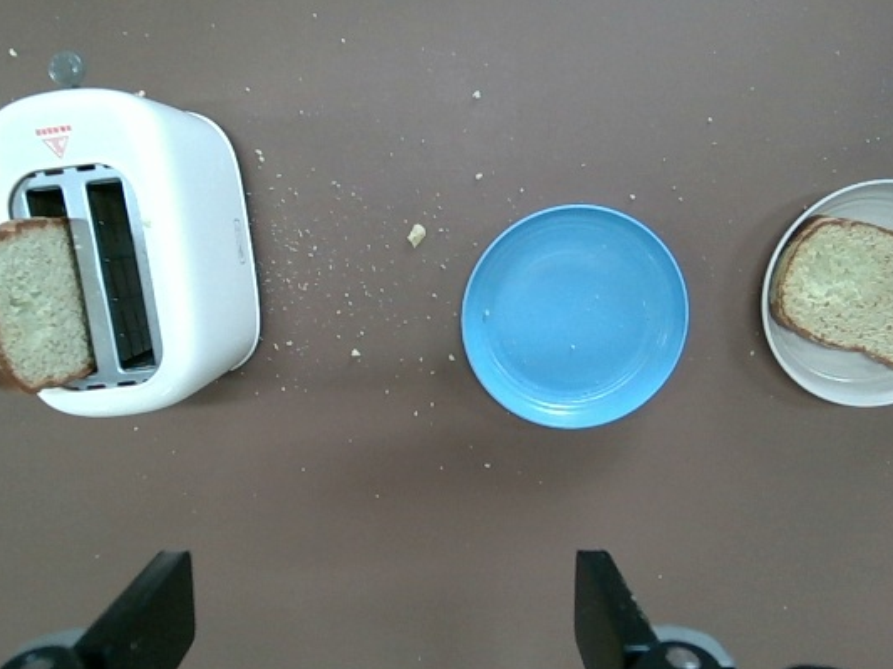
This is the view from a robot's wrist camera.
(1) Is the blue plate at 577,312 too wide relative to a 10cm gripper opening?
Solution: yes
(2) Horizontally in the image, is the blue plate at 577,312 on the left or the right of the toaster at 141,173?
Solution: right
(3) The toaster at 141,173 remains still. In the picture, must the blue plate at 577,312 travel down or up to get to it?
Solution: up
